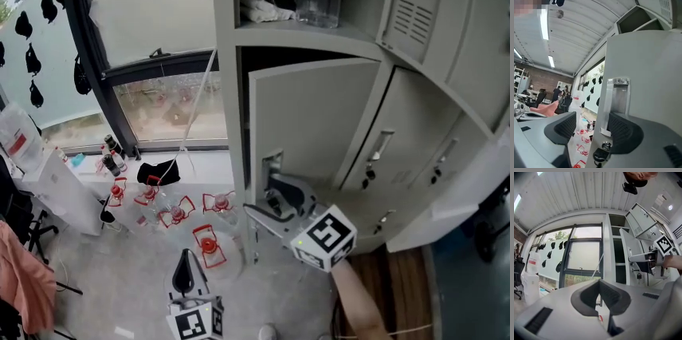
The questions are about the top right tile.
- depth of the spot at pixel (583,60) relative to the spot at pixel (597,65), how much more
No need to be exact.
- 0.4 meters
- Seen from the camera, which is farther off, the spot at pixel (587,95) or the spot at pixel (595,55)?
- the spot at pixel (587,95)
- Depth comparison between the spot at pixel (574,94) and the spot at pixel (560,62): which is farther?
- the spot at pixel (560,62)
- What's the spatial distance between the spot at pixel (574,94) and the spot at pixel (587,95)? No need to be exact.
- 0.9 meters
- For this image, determine the depth of the spot at pixel (596,89). No need to be exact.
- 1.8 meters
- how far the spot at pixel (596,89) from the spot at pixel (560,62)
No need to be exact.
- 2.9 meters
